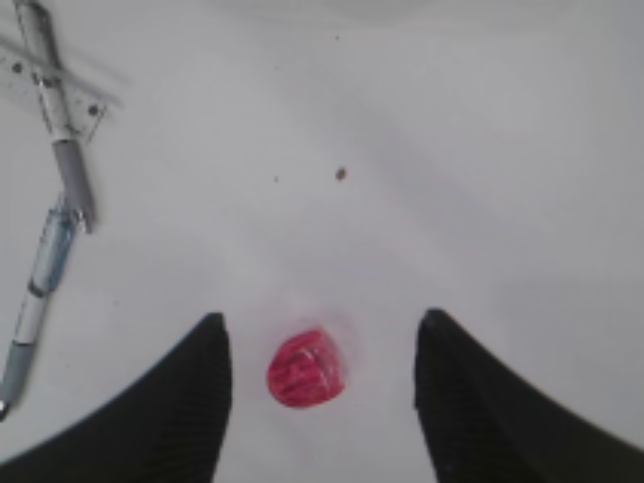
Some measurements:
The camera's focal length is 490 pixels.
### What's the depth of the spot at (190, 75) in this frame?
28.3 cm, roughly.

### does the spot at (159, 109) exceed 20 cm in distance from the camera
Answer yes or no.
yes

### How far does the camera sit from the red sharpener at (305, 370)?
The camera is 27.8 cm from the red sharpener at (305, 370).

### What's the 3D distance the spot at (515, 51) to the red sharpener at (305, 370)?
Somewhere around 20.7 cm.

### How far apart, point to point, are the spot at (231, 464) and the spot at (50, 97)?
Close to 24.1 cm.

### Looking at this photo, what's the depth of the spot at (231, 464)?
About 30.4 cm.

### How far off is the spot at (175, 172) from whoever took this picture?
Roughly 29.0 cm from the viewpoint.

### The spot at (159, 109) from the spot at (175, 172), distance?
About 3.7 cm apart.

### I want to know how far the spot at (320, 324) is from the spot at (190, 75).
Estimated: 16.2 cm.

